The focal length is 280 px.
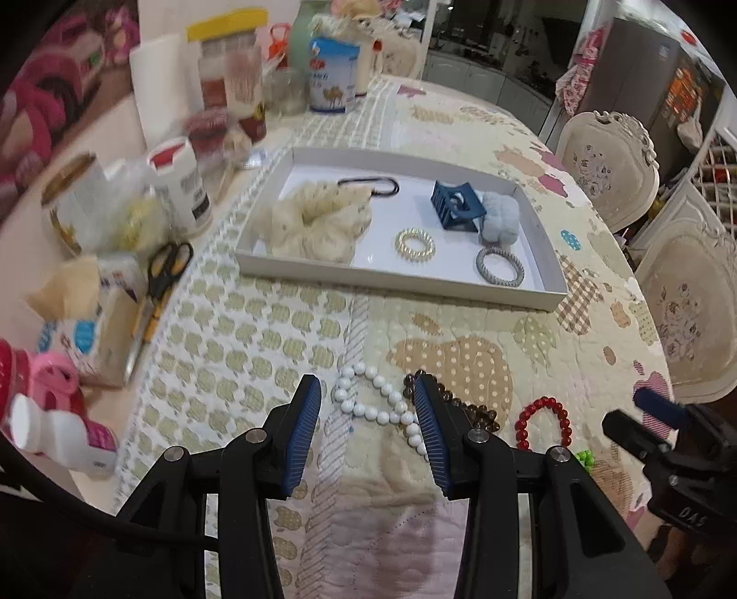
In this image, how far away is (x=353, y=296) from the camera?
0.255m

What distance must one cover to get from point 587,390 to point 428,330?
0.630 feet

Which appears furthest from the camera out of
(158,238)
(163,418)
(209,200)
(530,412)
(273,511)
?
(209,200)

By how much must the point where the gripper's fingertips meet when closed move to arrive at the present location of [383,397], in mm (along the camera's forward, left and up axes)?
(80, -11, -33)

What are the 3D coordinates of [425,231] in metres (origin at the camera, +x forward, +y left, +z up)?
(0.306, -0.064, 0.088)

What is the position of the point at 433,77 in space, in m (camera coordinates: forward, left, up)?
(2.294, -0.715, 2.565)

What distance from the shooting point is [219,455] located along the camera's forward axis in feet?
0.233

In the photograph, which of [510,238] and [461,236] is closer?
[510,238]

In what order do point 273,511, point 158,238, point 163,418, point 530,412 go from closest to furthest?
point 273,511 < point 163,418 < point 530,412 < point 158,238

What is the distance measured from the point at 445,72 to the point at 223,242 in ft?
10.972

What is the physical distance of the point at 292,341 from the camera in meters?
0.226

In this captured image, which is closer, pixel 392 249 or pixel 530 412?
pixel 530 412

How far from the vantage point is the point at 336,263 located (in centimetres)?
23.2

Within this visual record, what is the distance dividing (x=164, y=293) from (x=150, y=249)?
0.217ft

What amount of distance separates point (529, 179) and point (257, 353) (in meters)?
0.531

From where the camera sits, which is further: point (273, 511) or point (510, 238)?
point (510, 238)

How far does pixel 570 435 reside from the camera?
0.200 m

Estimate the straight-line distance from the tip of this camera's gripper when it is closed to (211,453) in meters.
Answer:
0.078

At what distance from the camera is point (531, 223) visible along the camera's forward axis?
0.322 meters

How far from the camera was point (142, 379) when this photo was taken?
18.7cm

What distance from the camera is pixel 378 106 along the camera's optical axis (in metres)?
0.526

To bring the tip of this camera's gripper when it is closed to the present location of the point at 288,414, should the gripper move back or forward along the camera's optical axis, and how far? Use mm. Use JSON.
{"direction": "back", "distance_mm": 41}

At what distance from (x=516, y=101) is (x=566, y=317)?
3.032 meters

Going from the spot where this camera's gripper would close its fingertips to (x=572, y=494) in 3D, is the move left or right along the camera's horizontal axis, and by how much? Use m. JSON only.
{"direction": "right", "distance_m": 0.056}

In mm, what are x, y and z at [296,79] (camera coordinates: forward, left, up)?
(420, 146, 465)

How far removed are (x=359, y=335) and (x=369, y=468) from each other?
4.25 inches

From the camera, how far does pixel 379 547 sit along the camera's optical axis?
0.490ft
